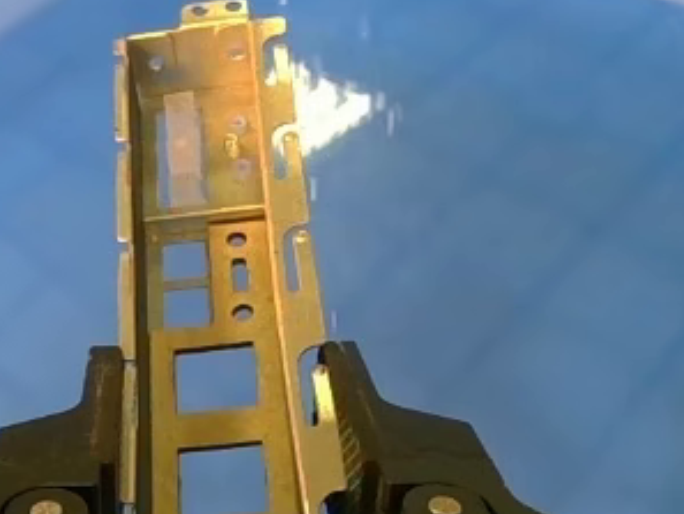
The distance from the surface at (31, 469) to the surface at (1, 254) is 14 centimeters.
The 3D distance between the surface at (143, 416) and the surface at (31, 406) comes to 7 centimeters.
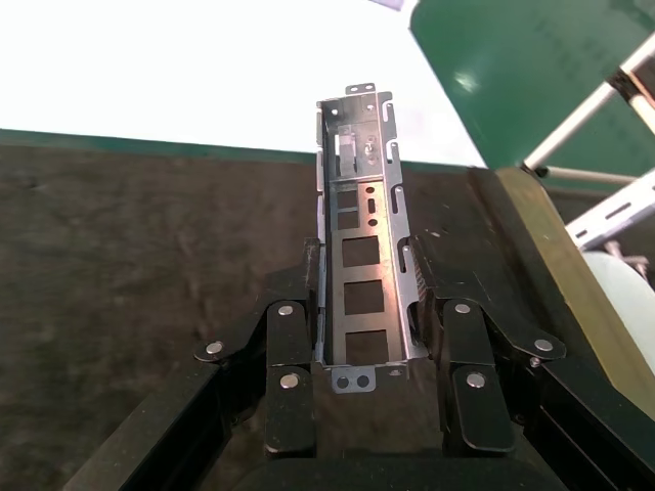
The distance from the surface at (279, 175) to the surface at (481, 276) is 13 centimeters.
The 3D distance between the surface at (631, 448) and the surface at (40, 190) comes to 21 centimeters.
